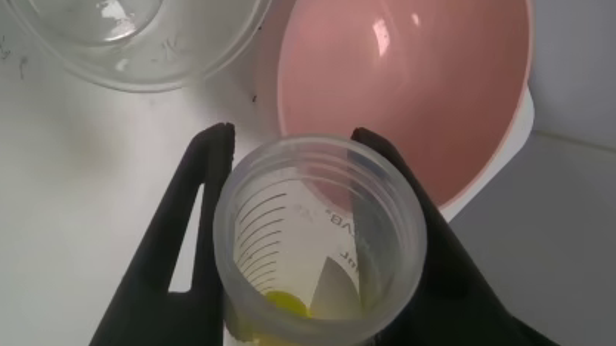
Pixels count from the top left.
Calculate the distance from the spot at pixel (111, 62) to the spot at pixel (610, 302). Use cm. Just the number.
52.7
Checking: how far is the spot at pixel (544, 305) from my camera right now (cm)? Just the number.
63.7
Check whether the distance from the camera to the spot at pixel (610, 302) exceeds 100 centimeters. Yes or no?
No.
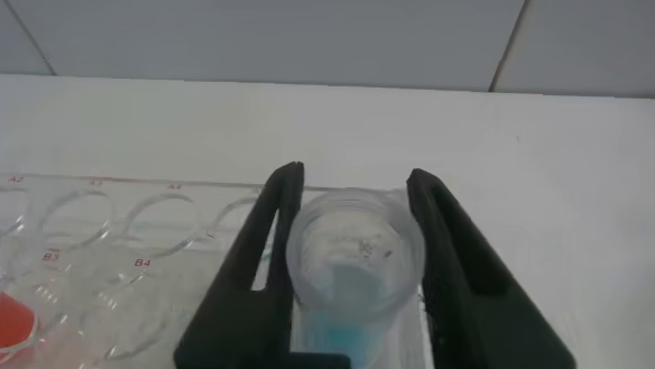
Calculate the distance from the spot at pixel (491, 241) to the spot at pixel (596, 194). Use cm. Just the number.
9.0
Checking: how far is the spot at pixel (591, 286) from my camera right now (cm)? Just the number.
20.3
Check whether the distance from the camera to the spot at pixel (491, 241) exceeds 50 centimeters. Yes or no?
No.
